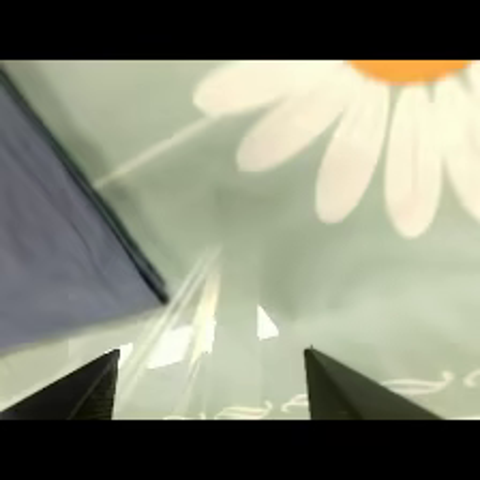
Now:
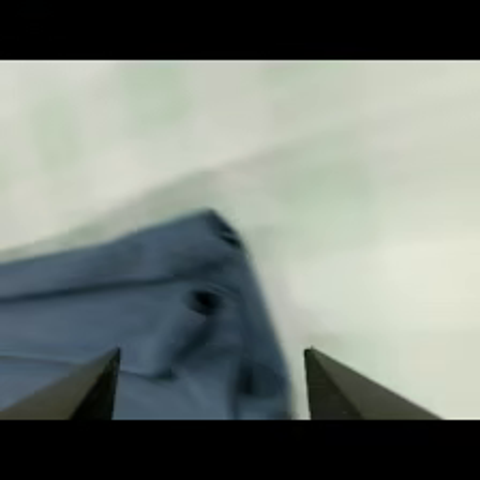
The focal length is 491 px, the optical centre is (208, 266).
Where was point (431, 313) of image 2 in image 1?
out of view
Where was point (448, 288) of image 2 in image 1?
out of view
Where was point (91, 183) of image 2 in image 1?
out of view
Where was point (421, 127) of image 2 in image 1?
out of view
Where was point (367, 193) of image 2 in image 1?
out of view
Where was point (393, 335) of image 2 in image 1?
out of view
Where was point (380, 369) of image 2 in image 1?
out of view
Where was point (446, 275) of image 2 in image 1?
out of view
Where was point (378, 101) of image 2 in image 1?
out of view
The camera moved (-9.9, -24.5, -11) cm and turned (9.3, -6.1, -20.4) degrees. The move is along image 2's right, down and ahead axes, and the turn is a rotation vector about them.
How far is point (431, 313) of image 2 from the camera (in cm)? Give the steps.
Same point in image 1: out of view, so can't triangulate
Estimated depth: about 21.2 cm
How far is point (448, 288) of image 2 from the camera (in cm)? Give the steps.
Same point in image 1: out of view, so can't triangulate
Estimated depth: about 20.5 cm
